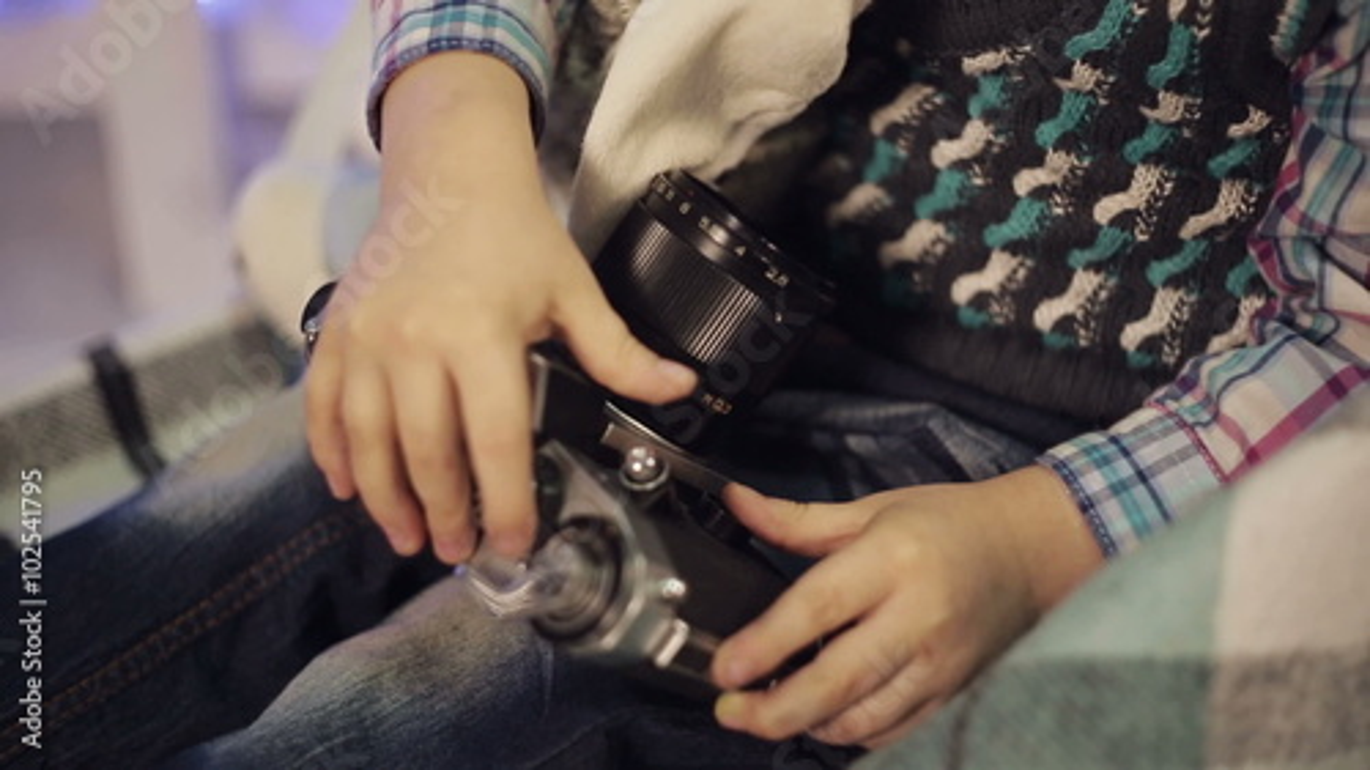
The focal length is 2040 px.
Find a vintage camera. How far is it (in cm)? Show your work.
Pixel: (653, 458)
Endpoints: (604, 661), (719, 195)
Size in pixels = √((719 − 604)² + (661 − 195)²) = 480 px
Real size ≈ 11.3 cm
Depth = focal length × real size / size in pixels = 2040 × 11.3 / 480 = 48.0 cm
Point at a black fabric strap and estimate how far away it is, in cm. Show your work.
Pixel: (124, 409)
Endpoints: (97, 343), (152, 475)
Size in pixels = √((152 − 97)² + (475 − 343)²) = 143 px
Real size ≈ 5.2 cm
Depth = focal length × real size / size in pixels = 2040 × 5.2 / 143 = 74.2 cm
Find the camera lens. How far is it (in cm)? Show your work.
Pixel: (708, 300)
Endpoints: (658, 176), (749, 406)
Size in pixels = √((749 − 658)² + (406 − 176)²) = 247 px
Real size ≈ 6.3 cm
Depth = focal length × real size / size in pixels = 2040 × 6.3 / 247 = 52.0 cm
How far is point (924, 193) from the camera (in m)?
0.594
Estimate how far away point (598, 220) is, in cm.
54.5
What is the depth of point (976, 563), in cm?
49.7
